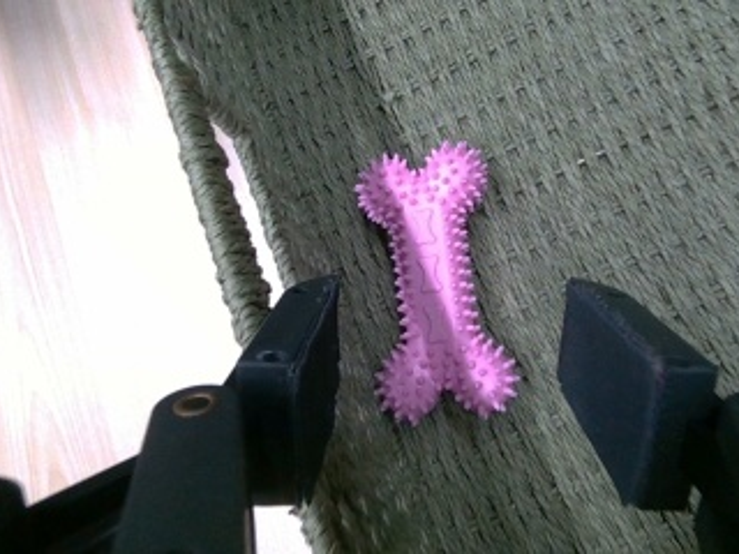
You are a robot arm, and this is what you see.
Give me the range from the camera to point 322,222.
10.0 in
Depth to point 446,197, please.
8.4 in
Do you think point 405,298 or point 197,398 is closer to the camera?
point 197,398
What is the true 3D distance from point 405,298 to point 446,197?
1.8 in
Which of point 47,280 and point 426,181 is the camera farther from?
point 47,280
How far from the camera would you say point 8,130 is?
12.7 in
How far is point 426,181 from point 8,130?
10.8 in
